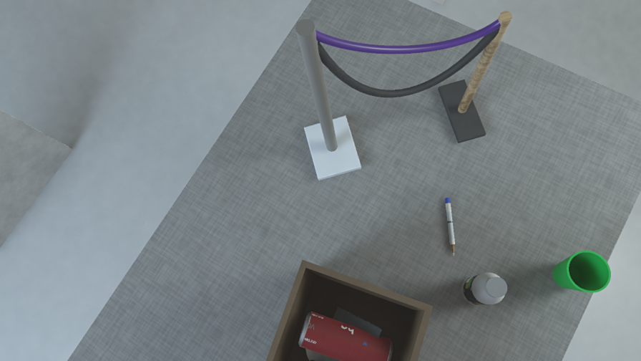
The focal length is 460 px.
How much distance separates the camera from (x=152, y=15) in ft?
6.345

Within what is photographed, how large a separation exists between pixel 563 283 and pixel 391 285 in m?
0.284

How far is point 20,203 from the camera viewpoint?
169.5 cm

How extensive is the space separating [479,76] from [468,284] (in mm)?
341

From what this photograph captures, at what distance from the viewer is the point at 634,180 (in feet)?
2.731

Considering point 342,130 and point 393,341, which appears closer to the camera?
point 393,341

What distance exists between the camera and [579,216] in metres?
0.825

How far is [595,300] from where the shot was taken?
146.5 cm

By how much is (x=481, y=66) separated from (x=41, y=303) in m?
1.683

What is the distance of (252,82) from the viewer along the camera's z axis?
180.1cm

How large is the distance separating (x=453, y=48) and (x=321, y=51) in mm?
482

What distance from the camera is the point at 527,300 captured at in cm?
79.6

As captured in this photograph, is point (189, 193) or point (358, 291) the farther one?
point (189, 193)

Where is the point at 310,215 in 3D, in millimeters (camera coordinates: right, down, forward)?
(-20, 67, 876)

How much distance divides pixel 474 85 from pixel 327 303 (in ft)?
1.508

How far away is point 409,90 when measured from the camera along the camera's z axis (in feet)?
2.427

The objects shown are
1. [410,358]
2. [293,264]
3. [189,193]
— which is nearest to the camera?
[410,358]

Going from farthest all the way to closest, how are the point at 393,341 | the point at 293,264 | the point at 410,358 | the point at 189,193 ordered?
the point at 189,193, the point at 293,264, the point at 393,341, the point at 410,358

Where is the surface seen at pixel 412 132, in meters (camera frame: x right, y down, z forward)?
(0.181, -0.094, 0.900)

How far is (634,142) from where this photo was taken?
850mm

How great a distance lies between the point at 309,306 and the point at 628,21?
1684 millimetres

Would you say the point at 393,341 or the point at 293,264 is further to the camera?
the point at 293,264

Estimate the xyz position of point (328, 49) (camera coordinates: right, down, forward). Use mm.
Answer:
(17, -278, 968)
